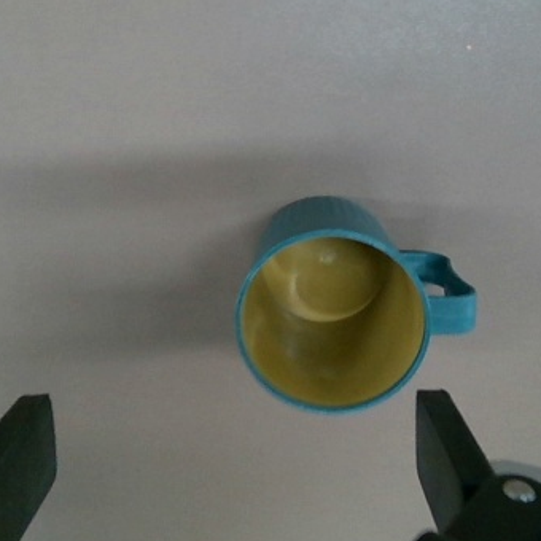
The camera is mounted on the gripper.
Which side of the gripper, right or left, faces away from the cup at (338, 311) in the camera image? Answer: Left
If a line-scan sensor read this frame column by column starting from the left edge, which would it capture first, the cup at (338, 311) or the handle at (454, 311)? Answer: The cup
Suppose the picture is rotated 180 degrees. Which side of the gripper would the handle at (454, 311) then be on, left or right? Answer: Left
